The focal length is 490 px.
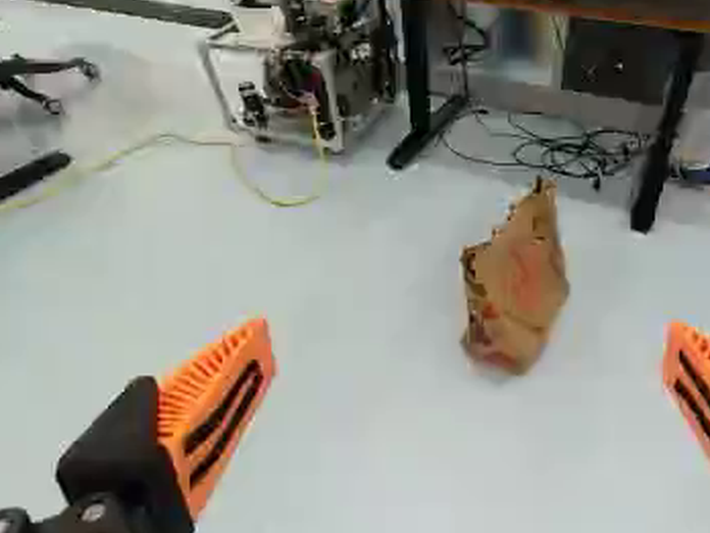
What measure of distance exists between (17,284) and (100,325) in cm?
34.8

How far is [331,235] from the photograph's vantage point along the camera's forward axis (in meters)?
1.537

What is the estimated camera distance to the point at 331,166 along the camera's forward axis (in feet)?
5.943

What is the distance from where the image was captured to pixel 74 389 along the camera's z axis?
1299 millimetres

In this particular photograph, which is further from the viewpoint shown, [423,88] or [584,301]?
[423,88]

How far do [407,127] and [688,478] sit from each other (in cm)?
152.9

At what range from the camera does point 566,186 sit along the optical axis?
1.525 meters

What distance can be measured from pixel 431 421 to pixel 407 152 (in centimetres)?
102.2

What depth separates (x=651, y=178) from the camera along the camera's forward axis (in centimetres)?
132.7

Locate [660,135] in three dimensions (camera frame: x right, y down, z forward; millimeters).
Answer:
(898, -387, 1264)

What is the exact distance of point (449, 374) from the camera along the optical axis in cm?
112.6

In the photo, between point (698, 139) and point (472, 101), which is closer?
point (698, 139)

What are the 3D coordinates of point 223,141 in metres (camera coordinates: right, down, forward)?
(-0.494, -0.491, 2.036)

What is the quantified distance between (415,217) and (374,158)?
388mm

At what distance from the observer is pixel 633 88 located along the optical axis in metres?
1.593

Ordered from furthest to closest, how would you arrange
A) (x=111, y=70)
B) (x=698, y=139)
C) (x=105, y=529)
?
(x=111, y=70) → (x=698, y=139) → (x=105, y=529)

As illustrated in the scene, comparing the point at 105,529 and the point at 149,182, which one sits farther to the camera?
the point at 149,182

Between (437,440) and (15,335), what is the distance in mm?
1110

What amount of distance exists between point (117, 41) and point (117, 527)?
3.401 m

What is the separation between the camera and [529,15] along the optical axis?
1648 millimetres

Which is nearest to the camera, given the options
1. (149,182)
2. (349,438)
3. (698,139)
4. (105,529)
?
(105,529)

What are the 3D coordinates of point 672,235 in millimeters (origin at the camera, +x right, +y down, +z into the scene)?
(944, -87, 1286)

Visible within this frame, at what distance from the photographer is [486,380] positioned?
109.5 cm
